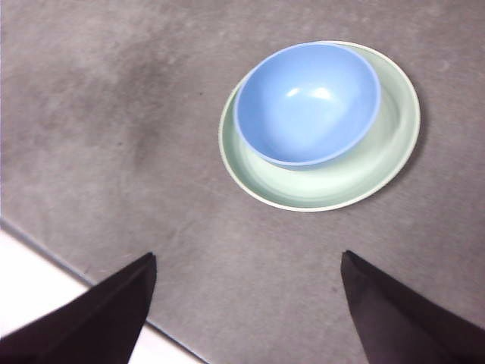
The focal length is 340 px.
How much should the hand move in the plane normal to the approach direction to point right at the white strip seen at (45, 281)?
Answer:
left: 231 mm, down: 176 mm
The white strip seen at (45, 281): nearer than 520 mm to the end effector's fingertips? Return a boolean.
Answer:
true
